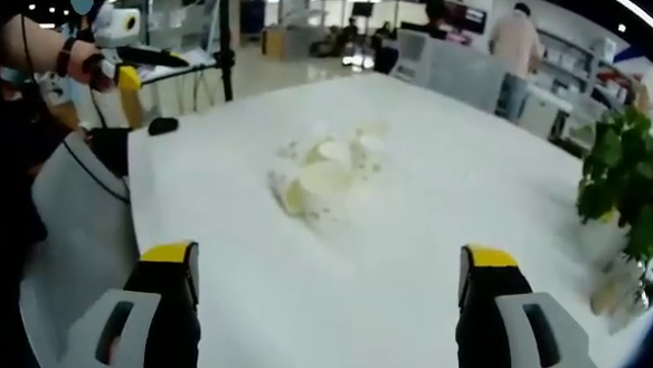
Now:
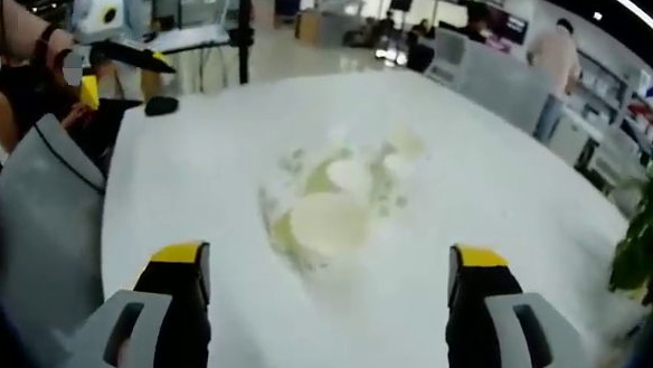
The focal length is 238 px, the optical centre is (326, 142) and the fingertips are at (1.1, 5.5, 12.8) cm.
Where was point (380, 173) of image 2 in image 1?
[359, 150]
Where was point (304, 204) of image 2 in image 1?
[306, 171]
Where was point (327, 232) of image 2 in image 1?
[325, 186]
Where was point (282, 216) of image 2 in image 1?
[290, 185]
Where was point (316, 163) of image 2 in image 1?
[309, 148]
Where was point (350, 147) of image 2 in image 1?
[332, 135]
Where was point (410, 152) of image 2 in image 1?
[385, 138]
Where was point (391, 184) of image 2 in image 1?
[368, 154]
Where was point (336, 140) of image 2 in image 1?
[320, 132]
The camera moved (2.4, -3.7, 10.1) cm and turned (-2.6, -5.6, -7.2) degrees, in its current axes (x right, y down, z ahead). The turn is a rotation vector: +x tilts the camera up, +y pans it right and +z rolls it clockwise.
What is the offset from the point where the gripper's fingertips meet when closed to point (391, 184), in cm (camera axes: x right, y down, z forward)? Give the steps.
In image 1: (368, 154)
Lens distortion: small
With the camera's turn undone = (368, 154) rotated by (2.6, 5.6, 7.2) degrees = (391, 150)
Disparity in y = 150 - 184 = -34 px
Pixels from centre = 150 - 142 = 8 px
Depth = (focal length · move down - pixels from centre · move ahead) / disparity = (238 · (-3.7) - 8 · 10.1) / (-34) = (-880.6 - 80.8) / (-34) = -961.4 / (-34) = 28.3 cm
Right of the camera ≈ 8.0 cm
Down from the camera ≈ 5.1 cm
Offset = (right, down, depth) - fingertips = (8.0, 5.1, 28.3) - (1.1, 5.5, 12.8) = (6.9, -0.4, 15.5) cm
Between the fingers? no
